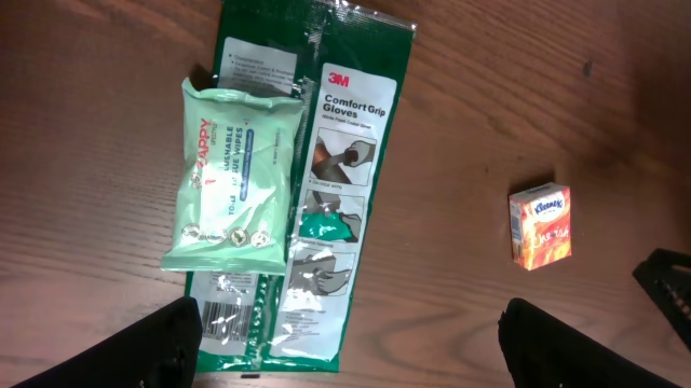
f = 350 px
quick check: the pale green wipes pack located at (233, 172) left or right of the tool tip left
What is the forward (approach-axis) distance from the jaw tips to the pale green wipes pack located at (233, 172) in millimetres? 141 millimeters
